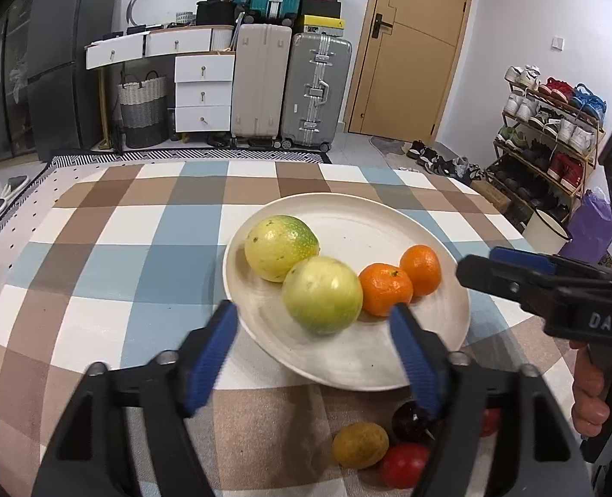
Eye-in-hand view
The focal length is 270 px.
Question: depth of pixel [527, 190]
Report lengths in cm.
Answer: Approximately 129.9 cm

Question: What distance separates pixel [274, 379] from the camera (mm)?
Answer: Approximately 174 mm

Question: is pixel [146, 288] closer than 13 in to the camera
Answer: Yes

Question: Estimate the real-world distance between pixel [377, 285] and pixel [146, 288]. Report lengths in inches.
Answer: Approximately 8.0 in

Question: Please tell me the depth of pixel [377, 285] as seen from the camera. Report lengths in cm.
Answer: Approximately 20.6 cm

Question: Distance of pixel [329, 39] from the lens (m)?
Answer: Approximately 1.418 m

